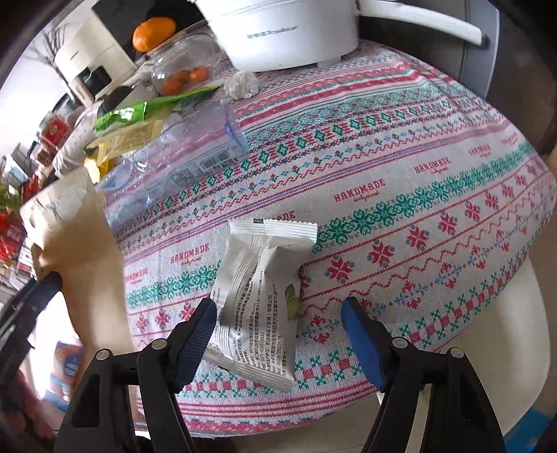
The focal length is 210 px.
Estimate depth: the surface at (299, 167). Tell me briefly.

16.3 centimeters.

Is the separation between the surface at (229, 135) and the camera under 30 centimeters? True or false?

true

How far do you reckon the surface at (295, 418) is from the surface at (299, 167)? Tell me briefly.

Roughly 18.1 centimeters in a straight line.

